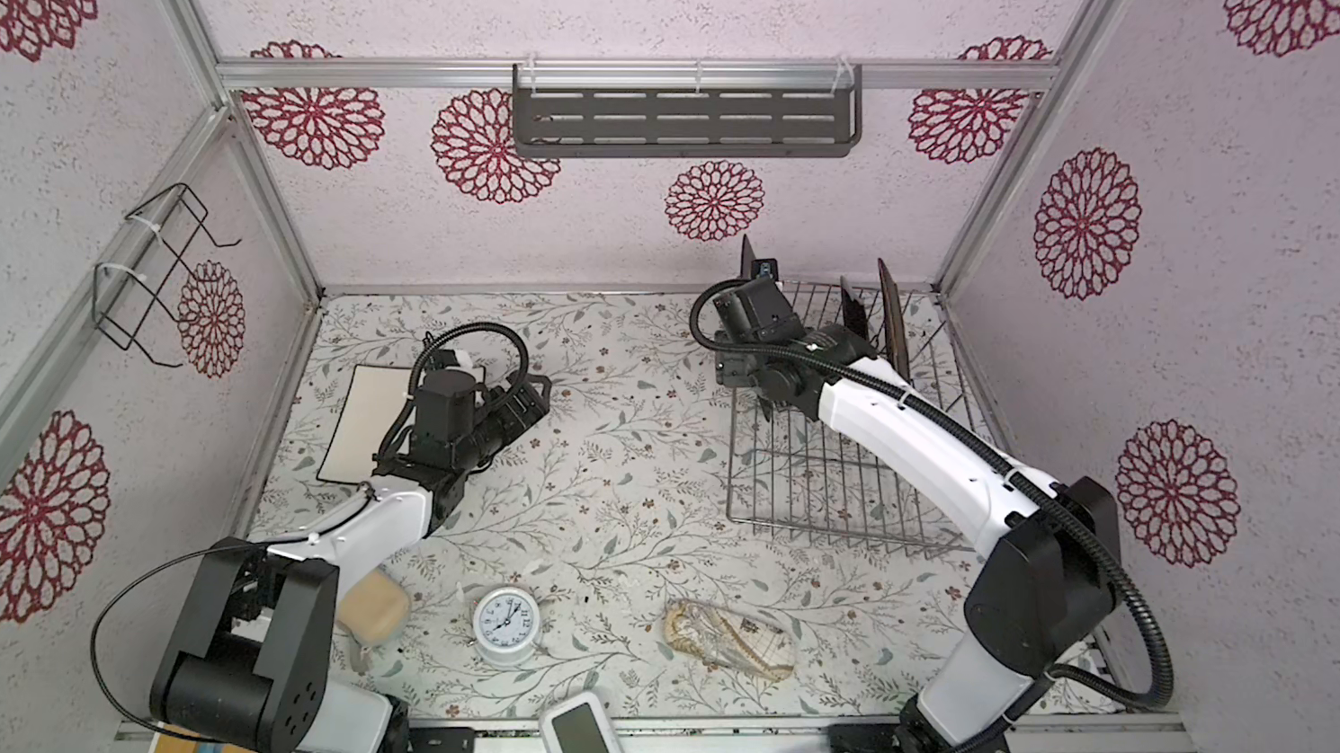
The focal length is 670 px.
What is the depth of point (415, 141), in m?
1.041
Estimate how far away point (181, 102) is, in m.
0.890
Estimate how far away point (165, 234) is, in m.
0.811
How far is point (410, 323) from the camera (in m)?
1.188
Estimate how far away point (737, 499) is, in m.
0.978
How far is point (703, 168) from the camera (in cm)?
109.7
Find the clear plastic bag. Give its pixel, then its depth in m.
(722, 638), 0.817 m
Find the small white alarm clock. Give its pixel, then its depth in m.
(506, 624), 0.819 m
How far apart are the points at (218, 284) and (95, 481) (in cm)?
34.5
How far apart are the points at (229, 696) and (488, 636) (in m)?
0.412
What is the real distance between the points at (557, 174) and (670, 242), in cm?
24.8
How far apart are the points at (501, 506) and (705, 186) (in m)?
0.615
